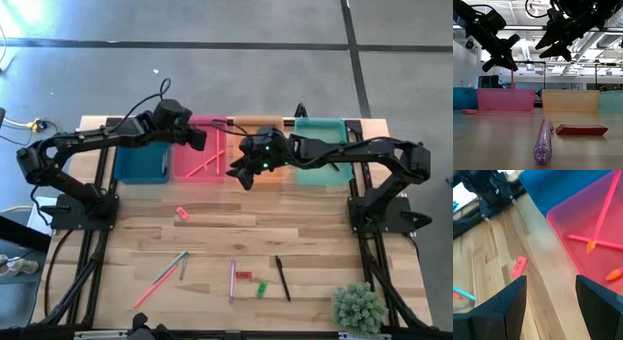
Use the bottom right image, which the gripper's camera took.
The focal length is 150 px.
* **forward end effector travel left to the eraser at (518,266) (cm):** 23
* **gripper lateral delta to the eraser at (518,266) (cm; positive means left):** 6
